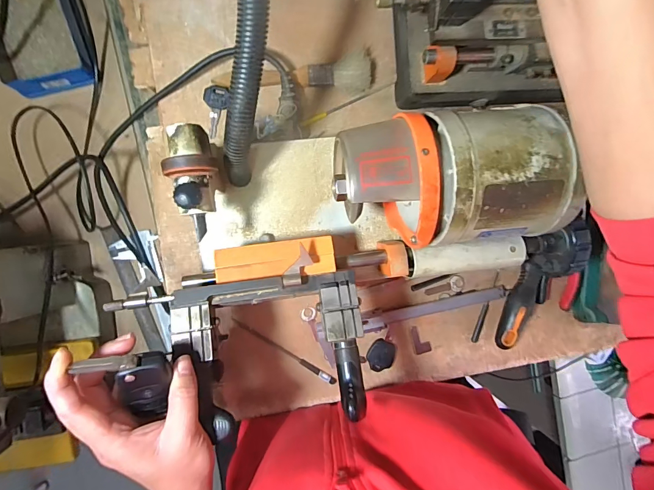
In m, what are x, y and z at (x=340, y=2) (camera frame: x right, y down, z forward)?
(0.015, -0.266, 0.406)

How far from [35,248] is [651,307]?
1.786 feet

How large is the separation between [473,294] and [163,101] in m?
0.412

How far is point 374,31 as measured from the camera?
1.349ft

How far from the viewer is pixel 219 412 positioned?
0.281 m

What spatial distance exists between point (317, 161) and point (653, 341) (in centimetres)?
28.2

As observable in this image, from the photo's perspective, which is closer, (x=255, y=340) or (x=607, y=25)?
(x=607, y=25)

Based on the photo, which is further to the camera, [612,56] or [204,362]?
[204,362]

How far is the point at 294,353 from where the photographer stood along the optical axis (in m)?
0.420

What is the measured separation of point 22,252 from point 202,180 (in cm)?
26.9

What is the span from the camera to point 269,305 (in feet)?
1.366

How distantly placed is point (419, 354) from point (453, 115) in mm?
285

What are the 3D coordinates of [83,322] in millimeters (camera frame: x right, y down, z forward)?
(-316, 100, 481)

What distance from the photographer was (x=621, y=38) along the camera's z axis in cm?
16.7

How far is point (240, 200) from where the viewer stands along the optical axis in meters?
0.358

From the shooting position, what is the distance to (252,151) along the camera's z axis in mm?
360

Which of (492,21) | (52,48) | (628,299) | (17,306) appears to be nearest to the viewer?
(628,299)

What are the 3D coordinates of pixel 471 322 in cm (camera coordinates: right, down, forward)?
(17.4, 9.4, 44.6)

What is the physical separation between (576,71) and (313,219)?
237 mm

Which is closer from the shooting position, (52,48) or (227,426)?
(227,426)

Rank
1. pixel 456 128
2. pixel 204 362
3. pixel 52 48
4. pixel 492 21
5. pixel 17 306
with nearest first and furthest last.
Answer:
pixel 456 128 → pixel 204 362 → pixel 492 21 → pixel 17 306 → pixel 52 48

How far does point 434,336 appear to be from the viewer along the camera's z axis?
44.3cm

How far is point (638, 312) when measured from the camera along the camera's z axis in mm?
210
